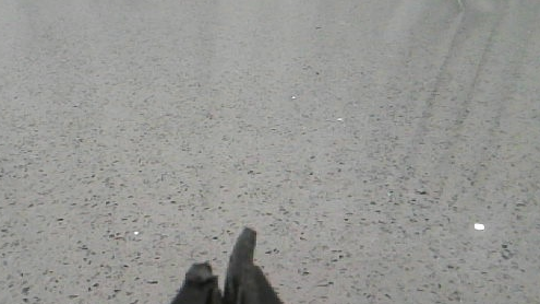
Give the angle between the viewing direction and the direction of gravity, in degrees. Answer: 63
